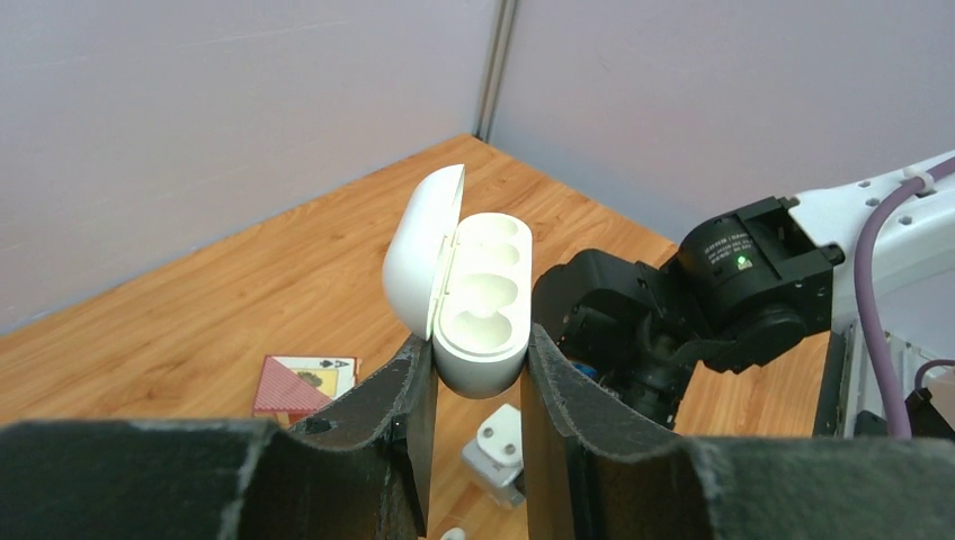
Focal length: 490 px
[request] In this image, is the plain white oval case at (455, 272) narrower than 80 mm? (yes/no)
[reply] yes
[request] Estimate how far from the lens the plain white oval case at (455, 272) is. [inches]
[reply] 5.0 in
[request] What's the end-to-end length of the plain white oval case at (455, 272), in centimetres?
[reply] 6.2 cm
